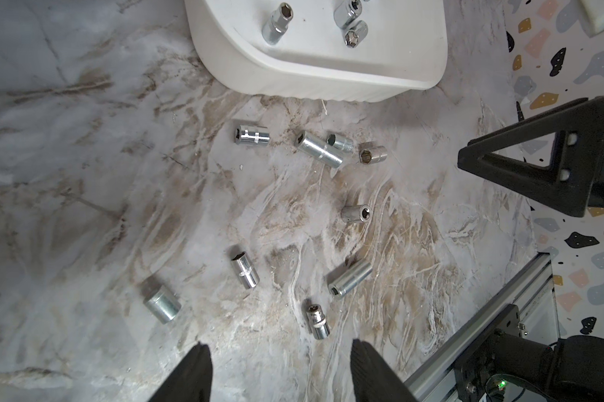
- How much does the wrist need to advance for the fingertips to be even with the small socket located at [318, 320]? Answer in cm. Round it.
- Approx. 10 cm.
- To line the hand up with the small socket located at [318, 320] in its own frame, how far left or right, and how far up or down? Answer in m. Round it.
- 0.03 m to the right; 0.10 m down.
